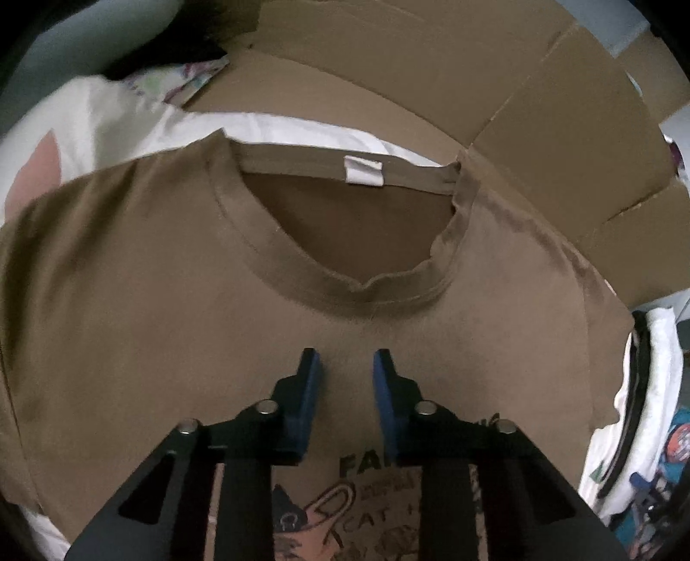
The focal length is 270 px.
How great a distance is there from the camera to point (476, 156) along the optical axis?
240mm

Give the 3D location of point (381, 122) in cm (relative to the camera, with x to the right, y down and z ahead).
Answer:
(3.7, -17.9, 24.2)

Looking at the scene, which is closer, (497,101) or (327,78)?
(497,101)

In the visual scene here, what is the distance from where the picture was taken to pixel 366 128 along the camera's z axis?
23.3 centimetres

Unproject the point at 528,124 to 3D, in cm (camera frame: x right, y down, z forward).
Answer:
(17.7, -16.0, 17.4)

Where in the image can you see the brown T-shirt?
(173,281)

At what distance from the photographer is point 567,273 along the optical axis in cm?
22.9

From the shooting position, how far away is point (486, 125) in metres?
0.20

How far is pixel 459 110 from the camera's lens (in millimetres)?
206

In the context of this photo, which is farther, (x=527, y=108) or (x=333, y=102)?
(x=333, y=102)

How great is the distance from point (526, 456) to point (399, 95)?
308 millimetres

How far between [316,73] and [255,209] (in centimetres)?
23.3

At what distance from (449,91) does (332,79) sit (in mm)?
138

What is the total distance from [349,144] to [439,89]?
0.12m

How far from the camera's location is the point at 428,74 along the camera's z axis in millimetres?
187

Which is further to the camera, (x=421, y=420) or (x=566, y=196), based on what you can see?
(x=566, y=196)

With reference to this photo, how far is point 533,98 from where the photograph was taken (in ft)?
0.49

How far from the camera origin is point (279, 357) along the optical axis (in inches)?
5.71
